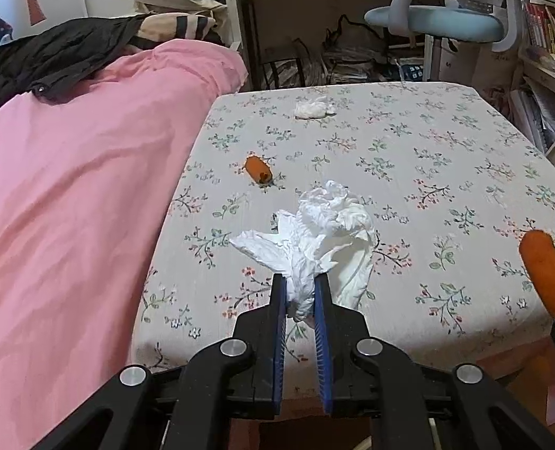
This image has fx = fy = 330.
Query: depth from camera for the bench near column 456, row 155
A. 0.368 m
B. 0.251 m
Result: A.
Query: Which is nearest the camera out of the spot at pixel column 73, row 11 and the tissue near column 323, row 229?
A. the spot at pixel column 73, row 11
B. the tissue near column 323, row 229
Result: B.
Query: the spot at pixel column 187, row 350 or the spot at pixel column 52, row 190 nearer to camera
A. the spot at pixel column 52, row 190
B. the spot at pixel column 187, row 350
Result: B.
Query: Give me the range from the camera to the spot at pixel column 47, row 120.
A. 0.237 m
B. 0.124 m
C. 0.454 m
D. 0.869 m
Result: C.
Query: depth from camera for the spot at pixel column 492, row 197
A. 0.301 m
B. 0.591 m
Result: A.
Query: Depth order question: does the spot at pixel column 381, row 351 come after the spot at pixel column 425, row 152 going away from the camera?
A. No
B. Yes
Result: A.
